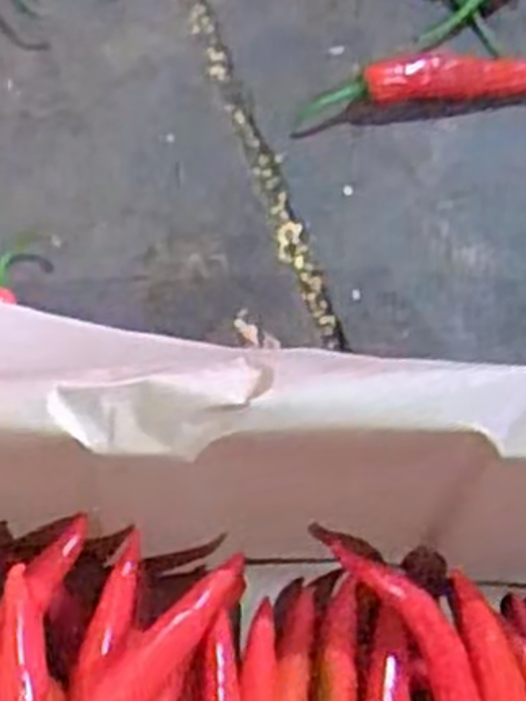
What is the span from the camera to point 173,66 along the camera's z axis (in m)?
0.55

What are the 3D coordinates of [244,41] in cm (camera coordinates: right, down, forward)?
(-1.0, -15.2, 55.8)

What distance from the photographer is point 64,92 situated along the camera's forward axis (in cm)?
53.8

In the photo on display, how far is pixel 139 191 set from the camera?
515 millimetres

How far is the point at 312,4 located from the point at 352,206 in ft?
0.38

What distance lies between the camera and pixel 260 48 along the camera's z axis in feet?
1.82

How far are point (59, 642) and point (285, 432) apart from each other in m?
0.13

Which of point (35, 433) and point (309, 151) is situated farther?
point (309, 151)

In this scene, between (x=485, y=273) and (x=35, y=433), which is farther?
(x=485, y=273)

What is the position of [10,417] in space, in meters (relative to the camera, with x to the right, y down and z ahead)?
(-0.076, 0.020, 0.325)

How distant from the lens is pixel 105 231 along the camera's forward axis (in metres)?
0.51

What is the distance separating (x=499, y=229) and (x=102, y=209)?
182mm

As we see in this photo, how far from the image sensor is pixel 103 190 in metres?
0.52

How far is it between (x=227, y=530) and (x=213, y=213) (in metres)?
0.18

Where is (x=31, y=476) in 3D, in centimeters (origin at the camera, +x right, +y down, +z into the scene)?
(-7.4, 4.0, 34.7)

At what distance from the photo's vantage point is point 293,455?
33.9 centimetres

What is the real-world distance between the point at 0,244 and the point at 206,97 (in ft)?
0.41

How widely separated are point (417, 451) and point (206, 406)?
6.6 centimetres

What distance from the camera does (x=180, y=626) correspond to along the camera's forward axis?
35.8 centimetres

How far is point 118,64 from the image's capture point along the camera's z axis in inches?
21.52
